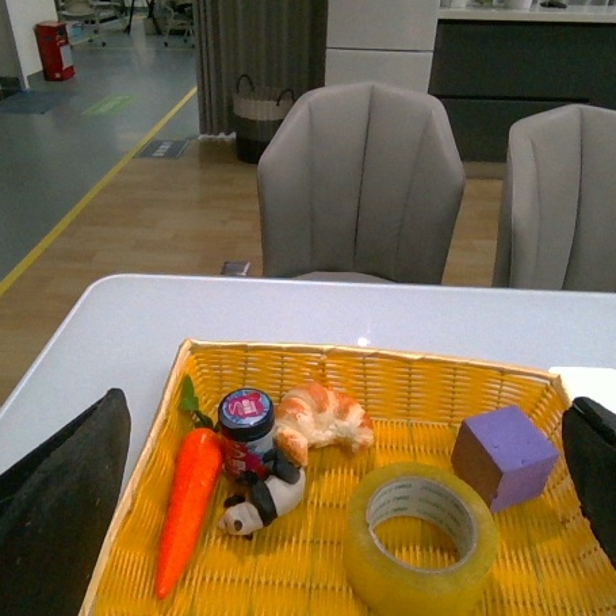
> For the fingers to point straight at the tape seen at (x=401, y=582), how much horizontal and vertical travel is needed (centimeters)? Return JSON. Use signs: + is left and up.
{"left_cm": -6.5, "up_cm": -27.4}
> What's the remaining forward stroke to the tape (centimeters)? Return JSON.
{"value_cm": 13.7}
